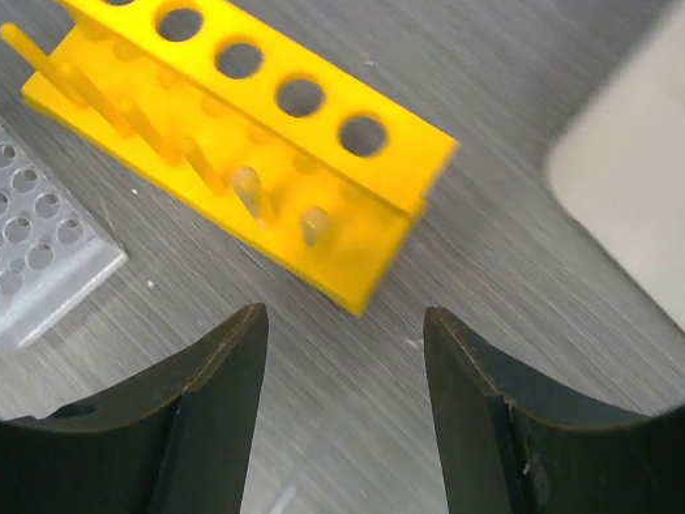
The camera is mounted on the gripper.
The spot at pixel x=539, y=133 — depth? 31.3 cm
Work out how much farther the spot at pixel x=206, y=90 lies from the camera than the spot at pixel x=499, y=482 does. 14.5 cm
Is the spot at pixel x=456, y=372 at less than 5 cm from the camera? Nope
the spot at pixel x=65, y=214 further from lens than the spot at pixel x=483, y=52 Nope
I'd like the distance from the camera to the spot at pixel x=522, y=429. 6.4 cm
